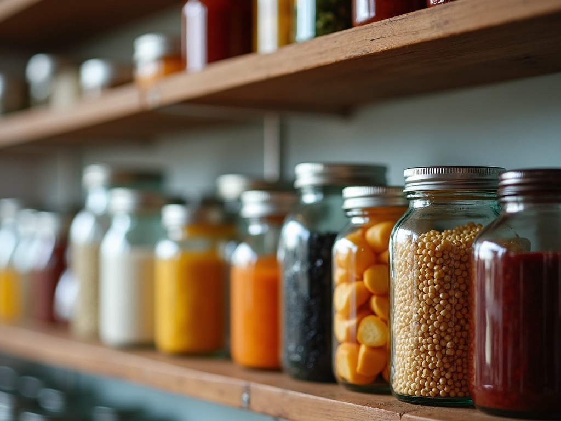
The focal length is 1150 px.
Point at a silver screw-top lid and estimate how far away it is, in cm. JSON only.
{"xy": [451, 178], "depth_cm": 81.8}
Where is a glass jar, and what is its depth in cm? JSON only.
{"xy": [436, 281], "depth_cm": 80.9}
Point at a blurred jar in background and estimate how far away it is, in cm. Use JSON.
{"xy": [95, 234], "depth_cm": 126.3}
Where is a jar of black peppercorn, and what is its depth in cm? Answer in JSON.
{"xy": [313, 263], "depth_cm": 92.9}
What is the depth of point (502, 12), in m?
0.737
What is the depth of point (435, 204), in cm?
83.8
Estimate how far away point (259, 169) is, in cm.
124.8
